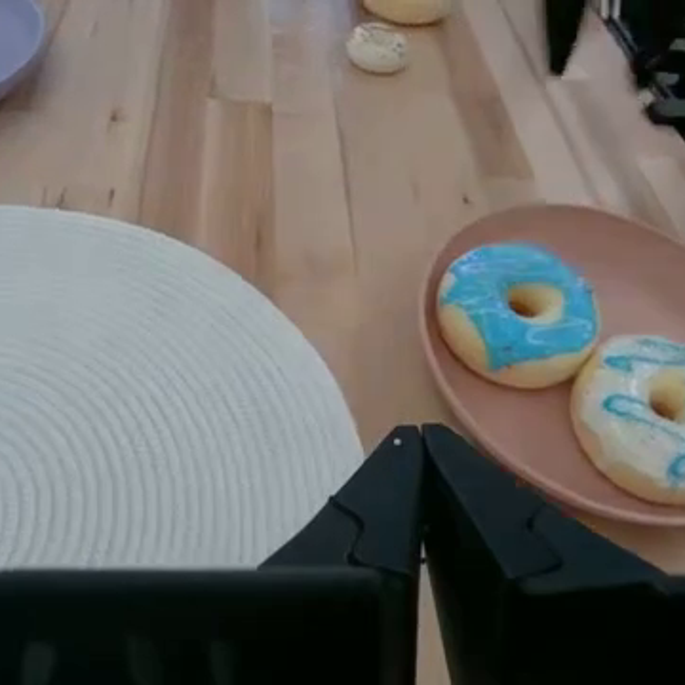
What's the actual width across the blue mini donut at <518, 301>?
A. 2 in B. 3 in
B
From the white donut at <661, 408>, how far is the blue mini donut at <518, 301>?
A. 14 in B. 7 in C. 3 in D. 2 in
C
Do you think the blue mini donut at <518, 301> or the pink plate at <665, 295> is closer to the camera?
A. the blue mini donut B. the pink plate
A
